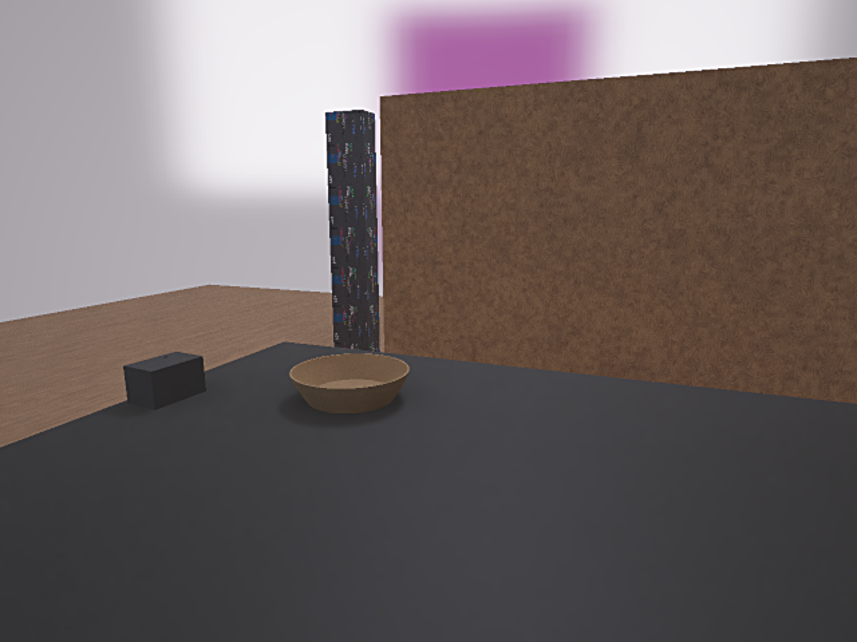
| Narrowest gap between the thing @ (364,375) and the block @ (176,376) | 10 centimeters |
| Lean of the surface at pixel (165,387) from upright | 0° |
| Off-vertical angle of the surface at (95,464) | 90° |
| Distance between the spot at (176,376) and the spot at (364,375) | 19 centimeters |
